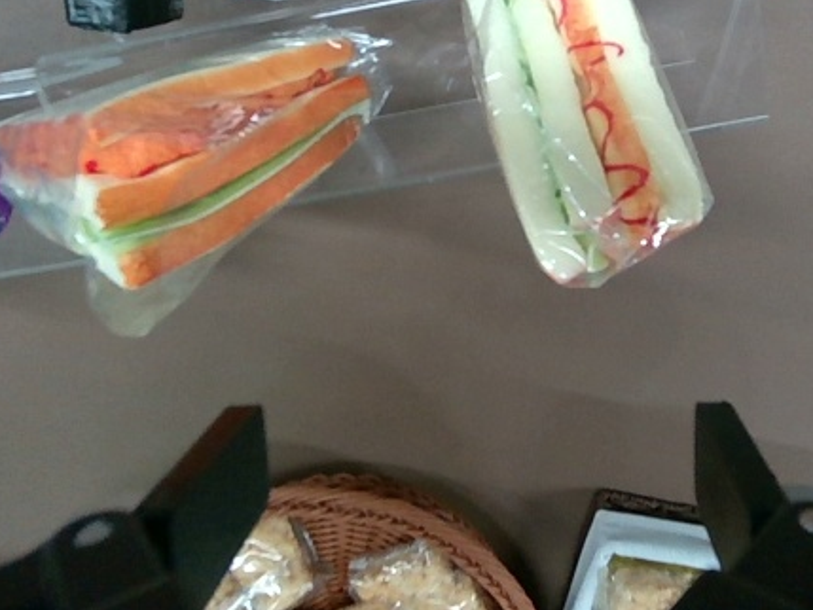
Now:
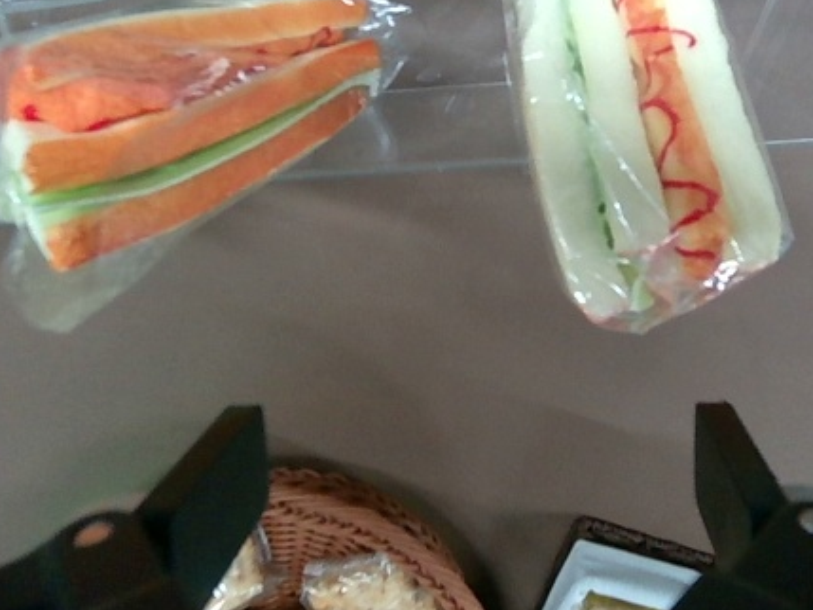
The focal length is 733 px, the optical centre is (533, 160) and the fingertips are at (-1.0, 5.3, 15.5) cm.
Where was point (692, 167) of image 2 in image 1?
[626, 152]
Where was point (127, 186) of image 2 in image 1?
[176, 217]
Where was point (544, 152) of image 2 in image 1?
[509, 154]
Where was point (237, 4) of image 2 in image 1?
[245, 59]
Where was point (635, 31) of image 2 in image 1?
[574, 47]
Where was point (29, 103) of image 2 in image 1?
[91, 159]
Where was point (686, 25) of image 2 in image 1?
[615, 37]
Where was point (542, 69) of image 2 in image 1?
[501, 86]
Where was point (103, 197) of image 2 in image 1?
[158, 228]
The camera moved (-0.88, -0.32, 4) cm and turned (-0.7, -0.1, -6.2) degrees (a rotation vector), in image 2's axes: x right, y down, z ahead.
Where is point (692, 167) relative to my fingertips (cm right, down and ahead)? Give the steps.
Same point in image 1: (626, 152)
Lens distortion: small
Corrected for the turn = (626, 152) rotated by (0.7, 0.1, 6.2) degrees = (628, 153)
Disparity in x = 628 - 692 = -64 px
Pixels from centre = 628 - 533 = 95 px
Depth = (focal length × move right - pixels from centre × move ahead) / disparity = (733 × (-0.88) - 95 × 4) / (-64) = (-645.04 - 380) / (-64) = -1025.04 / (-64) = 16.0 cm
Right of the camera = (x - centre x) × depth / focal length = (692 - 533) × 16.0 / 733 = 3.5 cm
Down from the camera = (y - centre y) × depth / focal length = (167 - 160) × 16.0 / 733 = 0.2 cm
From the fingertips = (right, down, depth) - fingertips = (3.5, 0.2, 16.0) - (-1.0, 5.3, 15.5) = (4.5, -5.1, 0.5) cm
Between the fingers? no
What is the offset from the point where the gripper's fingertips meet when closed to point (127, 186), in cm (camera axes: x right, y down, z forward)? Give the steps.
Same point in image 1: (176, 217)
Lens distortion: small
Corrected for the turn = (176, 217) rotated by (0.7, 0.1, 6.2) degrees = (174, 169)
Disparity in x = 174 - 127 = 47 px
Pixels from centre = 174 - 533 = -359 px
Depth = (focal length × move right - pixels from centre × move ahead) / disparity = (733 × (-0.88) - (-359) × 4) / 47 = (-645.04 - (-1436)) / 47 = 790.96 / 47 = 16.8 cm
Right of the camera = (x - centre x) × depth / focal length = (127 - 533) × 16.8 / 733 = -9.3 cm
Down from the camera = (y - centre y) × depth / focal length = (186 - 160) × 16.8 / 733 = 0.6 cm
From the fingertips = (right, down, depth) - fingertips = (-9.3, 0.6, 16.8) - (-1.0, 5.3, 15.5) = (-8.3, -4.7, 1.3) cm
Between the fingers? no
